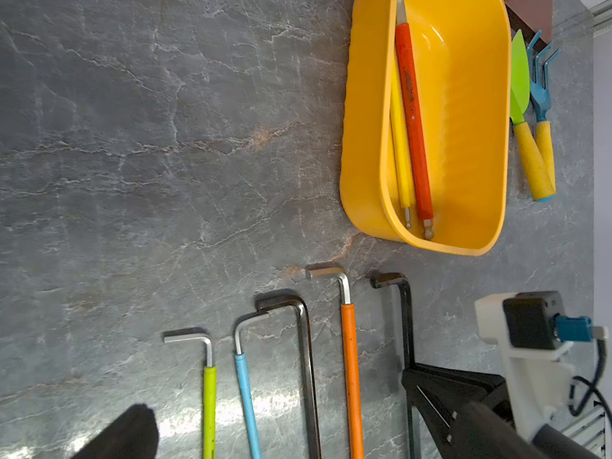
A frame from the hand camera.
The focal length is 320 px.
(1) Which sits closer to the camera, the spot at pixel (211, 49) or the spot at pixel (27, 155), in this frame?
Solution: The spot at pixel (27, 155), it seems.
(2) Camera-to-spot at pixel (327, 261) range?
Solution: Its depth is about 27.0cm.
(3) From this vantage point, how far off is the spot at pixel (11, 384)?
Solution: Looks like 16.0cm.
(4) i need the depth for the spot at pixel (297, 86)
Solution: Its depth is about 26.2cm.
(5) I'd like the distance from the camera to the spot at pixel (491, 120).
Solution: I'd say 31.4cm.
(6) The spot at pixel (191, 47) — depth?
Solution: The camera is 21.8cm from the spot at pixel (191, 47).
